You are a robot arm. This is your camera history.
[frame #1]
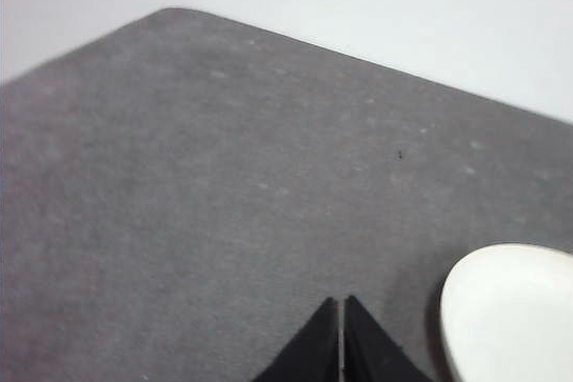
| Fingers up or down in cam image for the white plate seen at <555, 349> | Down. |
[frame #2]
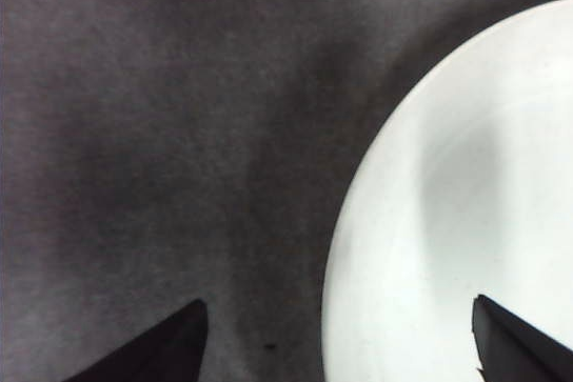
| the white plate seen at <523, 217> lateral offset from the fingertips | Right by 2.6 inches. |
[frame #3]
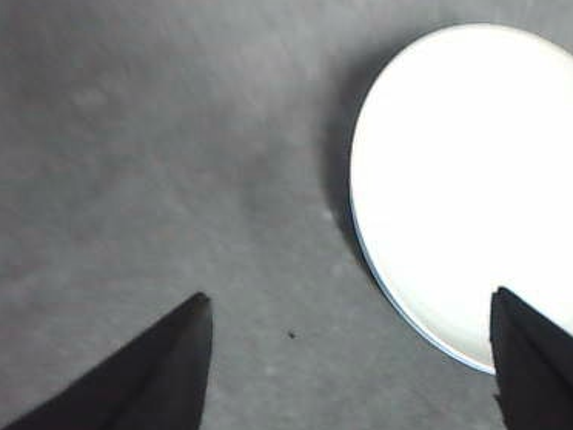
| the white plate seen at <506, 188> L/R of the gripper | Right. |
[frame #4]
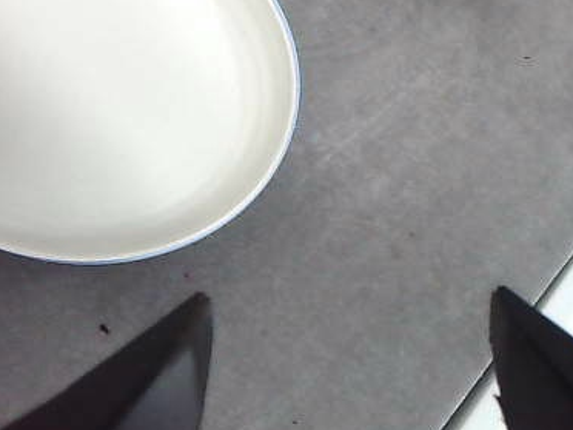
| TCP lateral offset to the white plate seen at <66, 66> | Left by 5.5 inches. |
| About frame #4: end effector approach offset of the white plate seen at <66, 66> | 9.0 inches. |
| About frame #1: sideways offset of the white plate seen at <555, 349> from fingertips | Right by 5.4 inches. |
